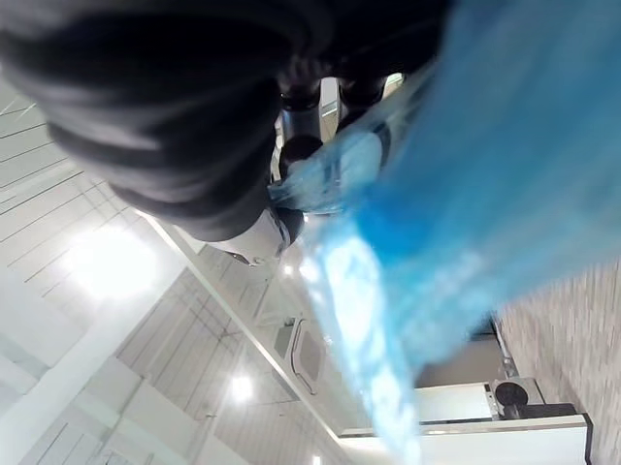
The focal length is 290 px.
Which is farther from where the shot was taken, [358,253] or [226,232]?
[358,253]

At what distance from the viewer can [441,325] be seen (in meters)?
0.112

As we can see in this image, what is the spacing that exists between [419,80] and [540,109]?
32 millimetres

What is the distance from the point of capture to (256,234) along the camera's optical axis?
0.319ft

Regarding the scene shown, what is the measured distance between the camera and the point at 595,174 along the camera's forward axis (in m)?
0.080

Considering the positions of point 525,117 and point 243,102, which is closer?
point 243,102

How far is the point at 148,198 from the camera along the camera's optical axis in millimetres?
61

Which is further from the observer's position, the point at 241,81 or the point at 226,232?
the point at 226,232

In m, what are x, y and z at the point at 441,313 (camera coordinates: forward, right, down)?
(0.109, 0.053, 0.027)

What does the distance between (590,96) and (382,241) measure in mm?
64

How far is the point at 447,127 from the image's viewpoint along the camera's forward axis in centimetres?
8.3

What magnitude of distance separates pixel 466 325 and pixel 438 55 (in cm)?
9.2

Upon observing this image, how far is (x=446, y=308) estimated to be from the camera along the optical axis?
4.27 inches

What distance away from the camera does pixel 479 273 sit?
99 millimetres

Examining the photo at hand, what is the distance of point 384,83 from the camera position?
0.309ft

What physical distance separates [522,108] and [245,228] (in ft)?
0.266

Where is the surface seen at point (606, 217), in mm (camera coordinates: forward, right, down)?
(84, 89, -7)
